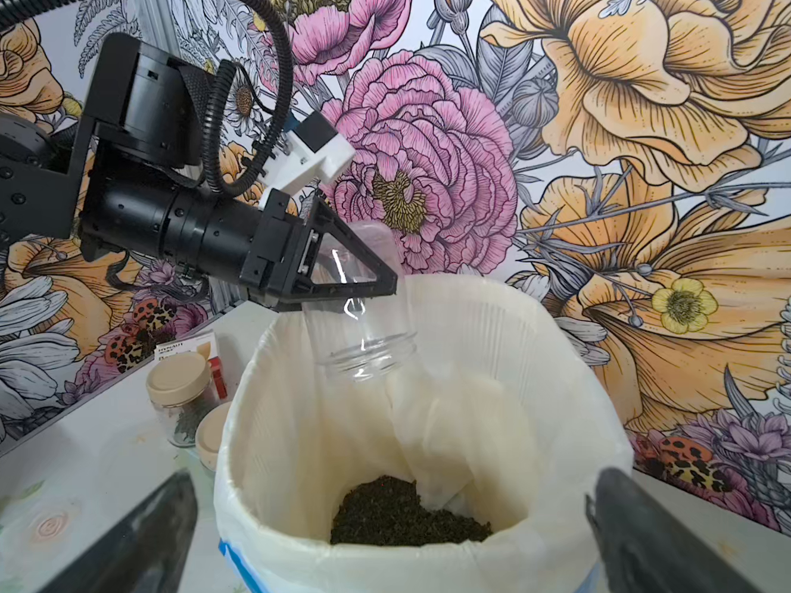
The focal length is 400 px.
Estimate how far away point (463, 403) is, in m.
0.433
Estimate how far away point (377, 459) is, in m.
0.471
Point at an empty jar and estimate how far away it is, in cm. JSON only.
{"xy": [373, 334], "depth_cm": 30.4}
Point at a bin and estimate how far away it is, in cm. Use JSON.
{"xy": [550, 337], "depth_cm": 31.9}
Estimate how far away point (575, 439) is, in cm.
25.8
